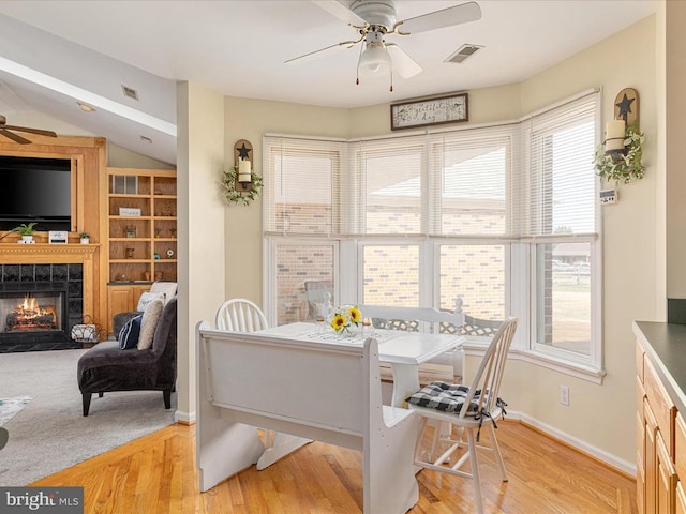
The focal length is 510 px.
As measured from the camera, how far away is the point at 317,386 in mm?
2346

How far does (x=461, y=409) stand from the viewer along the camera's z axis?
99.9 inches

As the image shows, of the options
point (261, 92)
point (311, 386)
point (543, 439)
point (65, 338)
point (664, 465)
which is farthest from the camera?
point (65, 338)

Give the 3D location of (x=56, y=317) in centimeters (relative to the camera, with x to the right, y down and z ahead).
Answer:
(-395, 84, 704)

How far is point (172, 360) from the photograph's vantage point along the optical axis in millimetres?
3988

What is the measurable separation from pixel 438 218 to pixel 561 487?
6.87 ft

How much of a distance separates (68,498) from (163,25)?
2.61m

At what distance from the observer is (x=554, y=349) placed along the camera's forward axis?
353 centimetres

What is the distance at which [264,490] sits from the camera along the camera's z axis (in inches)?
106

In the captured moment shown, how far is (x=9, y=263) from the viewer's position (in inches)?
264

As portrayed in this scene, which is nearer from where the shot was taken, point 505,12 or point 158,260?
point 505,12

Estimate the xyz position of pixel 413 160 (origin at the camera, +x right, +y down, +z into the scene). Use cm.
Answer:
(58, -80, 420)

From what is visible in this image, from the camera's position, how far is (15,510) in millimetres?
2393

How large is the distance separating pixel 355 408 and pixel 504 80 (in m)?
2.73

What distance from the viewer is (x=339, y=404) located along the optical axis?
2.30m

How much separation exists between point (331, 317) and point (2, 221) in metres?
5.82

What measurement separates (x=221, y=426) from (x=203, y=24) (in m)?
2.25

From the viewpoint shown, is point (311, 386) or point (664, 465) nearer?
point (664, 465)

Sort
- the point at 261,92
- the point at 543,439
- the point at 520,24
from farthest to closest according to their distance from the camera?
1. the point at 261,92
2. the point at 543,439
3. the point at 520,24

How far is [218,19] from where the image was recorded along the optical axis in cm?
281

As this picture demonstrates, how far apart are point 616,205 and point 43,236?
6.87 metres

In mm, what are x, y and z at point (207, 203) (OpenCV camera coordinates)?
(-1052, -412, 3957)

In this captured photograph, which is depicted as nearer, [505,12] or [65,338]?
[505,12]
